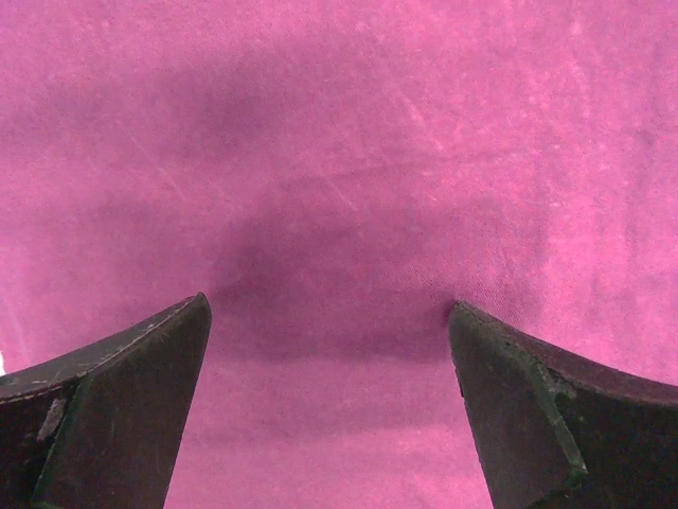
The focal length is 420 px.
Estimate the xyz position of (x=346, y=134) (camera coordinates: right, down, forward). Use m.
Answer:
(0.005, -0.039, 0.132)

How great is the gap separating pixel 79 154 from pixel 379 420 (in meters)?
0.154

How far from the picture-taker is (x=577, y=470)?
0.071 m

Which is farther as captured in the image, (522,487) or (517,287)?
(517,287)

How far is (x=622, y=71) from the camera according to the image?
0.117 m

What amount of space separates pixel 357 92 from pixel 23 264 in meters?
0.149

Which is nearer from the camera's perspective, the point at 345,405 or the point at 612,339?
the point at 612,339

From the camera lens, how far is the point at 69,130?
14.4cm

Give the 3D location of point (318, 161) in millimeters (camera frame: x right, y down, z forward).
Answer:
(-4, -31, 137)

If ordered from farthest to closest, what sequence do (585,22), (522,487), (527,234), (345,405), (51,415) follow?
(345,405), (527,234), (585,22), (522,487), (51,415)

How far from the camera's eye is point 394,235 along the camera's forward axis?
0.143 m

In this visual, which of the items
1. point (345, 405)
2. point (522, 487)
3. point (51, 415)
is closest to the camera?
point (51, 415)

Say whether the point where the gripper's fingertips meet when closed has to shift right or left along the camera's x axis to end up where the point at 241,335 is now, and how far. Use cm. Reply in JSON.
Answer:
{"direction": "left", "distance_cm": 3.4}

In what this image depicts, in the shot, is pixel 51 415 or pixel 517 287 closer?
pixel 51 415

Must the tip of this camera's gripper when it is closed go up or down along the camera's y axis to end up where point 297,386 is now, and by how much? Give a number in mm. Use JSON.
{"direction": "down", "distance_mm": 34}

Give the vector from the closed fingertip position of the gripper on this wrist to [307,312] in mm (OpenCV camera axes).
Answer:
(-7, 2, 9)

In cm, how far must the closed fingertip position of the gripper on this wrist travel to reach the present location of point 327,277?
1.2

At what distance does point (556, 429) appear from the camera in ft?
0.253

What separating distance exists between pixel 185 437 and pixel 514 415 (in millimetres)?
152

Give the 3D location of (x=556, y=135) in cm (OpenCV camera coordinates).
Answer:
(6.9, -3.7, 12.5)

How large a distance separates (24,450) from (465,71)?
134 mm

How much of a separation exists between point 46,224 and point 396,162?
135 millimetres

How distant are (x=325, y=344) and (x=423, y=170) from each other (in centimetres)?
7.5

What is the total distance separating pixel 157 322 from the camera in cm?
11.6

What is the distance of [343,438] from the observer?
0.178 m

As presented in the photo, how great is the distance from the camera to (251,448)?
0.614 feet

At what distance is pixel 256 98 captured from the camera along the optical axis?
0.132 metres
